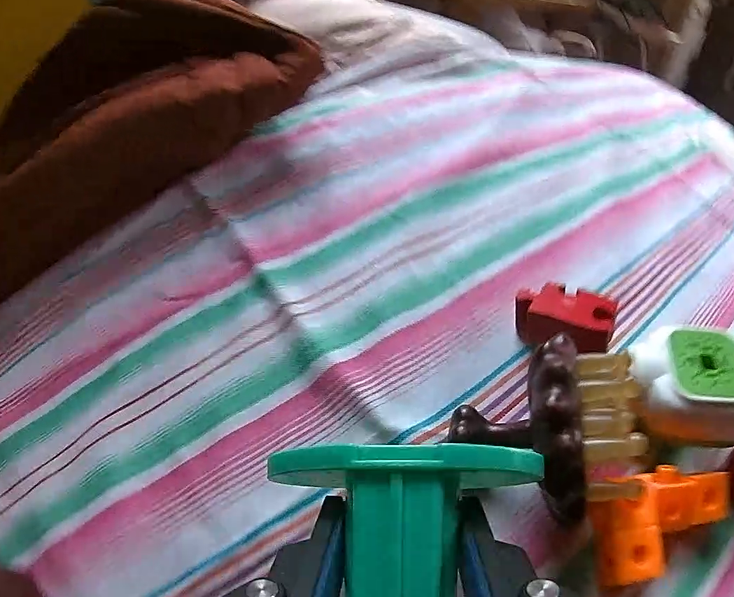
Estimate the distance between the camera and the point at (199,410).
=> Maybe 166 millimetres.
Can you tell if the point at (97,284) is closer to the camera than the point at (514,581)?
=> no
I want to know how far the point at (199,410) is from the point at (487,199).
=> They're about 196 millimetres apart.
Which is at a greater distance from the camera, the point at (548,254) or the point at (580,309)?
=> The point at (548,254) is further.
